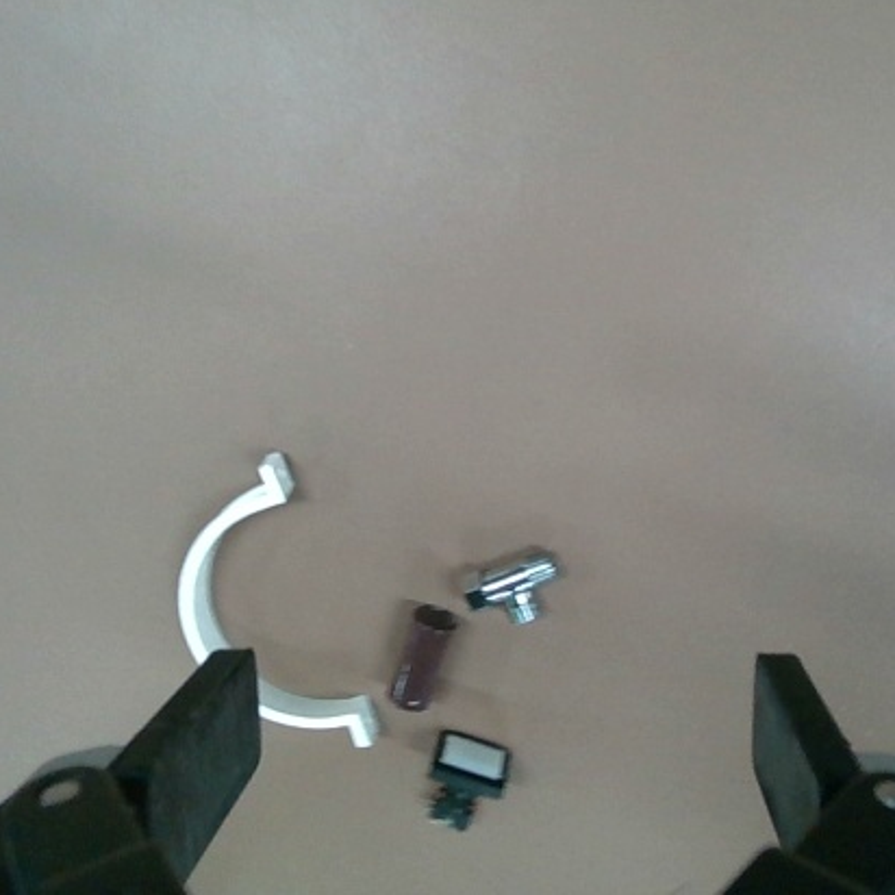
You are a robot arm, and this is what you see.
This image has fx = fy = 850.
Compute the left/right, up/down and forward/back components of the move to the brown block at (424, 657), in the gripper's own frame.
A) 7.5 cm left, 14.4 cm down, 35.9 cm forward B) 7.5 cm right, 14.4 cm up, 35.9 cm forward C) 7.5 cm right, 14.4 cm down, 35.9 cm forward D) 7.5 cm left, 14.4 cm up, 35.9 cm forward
A
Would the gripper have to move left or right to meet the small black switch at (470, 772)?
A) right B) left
B
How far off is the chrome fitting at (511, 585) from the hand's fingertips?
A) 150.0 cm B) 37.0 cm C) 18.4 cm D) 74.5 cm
B
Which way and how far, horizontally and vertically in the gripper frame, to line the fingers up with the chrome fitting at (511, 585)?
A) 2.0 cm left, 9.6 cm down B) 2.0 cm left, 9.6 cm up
A
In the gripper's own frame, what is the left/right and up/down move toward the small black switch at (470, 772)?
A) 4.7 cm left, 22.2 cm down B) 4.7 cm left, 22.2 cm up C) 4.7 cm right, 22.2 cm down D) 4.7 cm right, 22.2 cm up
A
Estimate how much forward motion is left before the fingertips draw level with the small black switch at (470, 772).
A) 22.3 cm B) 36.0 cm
B
